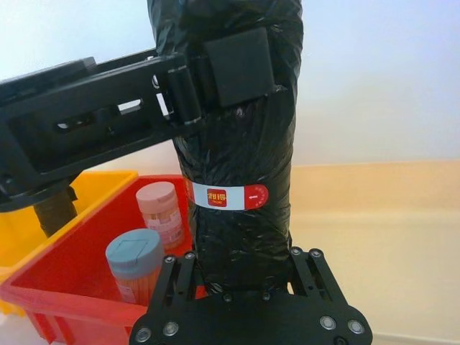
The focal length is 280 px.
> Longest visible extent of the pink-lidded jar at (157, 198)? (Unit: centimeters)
8.8 cm
